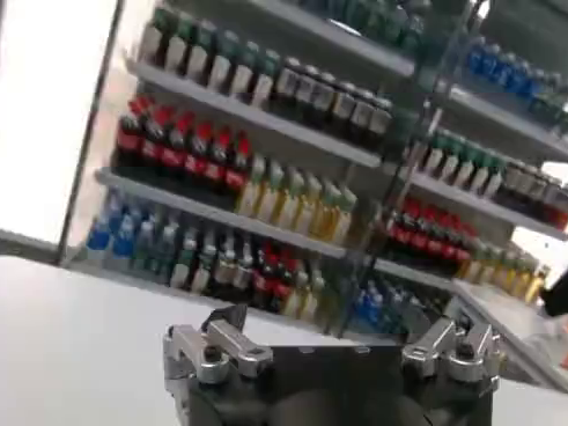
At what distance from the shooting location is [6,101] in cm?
171.3

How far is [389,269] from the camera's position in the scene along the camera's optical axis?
147.1cm

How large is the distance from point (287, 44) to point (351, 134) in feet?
1.401

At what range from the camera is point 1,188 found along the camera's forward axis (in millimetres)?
1814

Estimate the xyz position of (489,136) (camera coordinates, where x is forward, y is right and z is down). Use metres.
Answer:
(1.656, 0.921, -0.344)

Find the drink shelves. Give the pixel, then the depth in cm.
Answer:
(315, 127), 136.7 cm

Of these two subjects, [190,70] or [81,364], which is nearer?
[81,364]

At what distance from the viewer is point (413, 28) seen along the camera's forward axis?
1314 mm

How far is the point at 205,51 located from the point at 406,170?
74.8 cm

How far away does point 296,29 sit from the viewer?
4.240 ft

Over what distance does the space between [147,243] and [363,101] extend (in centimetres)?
89.3

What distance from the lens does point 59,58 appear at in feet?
5.578

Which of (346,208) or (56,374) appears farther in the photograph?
(346,208)

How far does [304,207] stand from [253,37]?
68.1cm

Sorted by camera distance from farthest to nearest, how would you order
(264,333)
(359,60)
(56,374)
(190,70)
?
(359,60) → (190,70) → (264,333) → (56,374)

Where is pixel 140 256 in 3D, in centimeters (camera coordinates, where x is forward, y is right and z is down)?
(131.8, -48.4, 14.7)

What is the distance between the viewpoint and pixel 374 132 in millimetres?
1376

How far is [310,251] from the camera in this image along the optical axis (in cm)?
159.7
